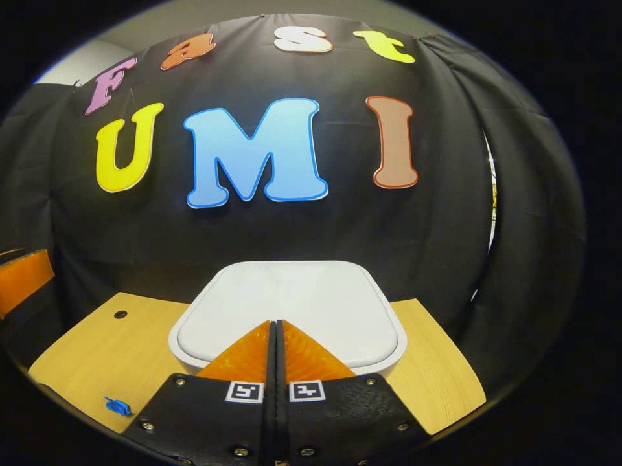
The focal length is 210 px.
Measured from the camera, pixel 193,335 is 131 millimeters away.
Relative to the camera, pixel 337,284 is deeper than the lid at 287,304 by 42 millimeters.
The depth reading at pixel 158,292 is 511 millimeters.
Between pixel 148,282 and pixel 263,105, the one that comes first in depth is pixel 263,105.
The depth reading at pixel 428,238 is 561 millimeters.
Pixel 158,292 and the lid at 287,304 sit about 580 millimeters from each other.
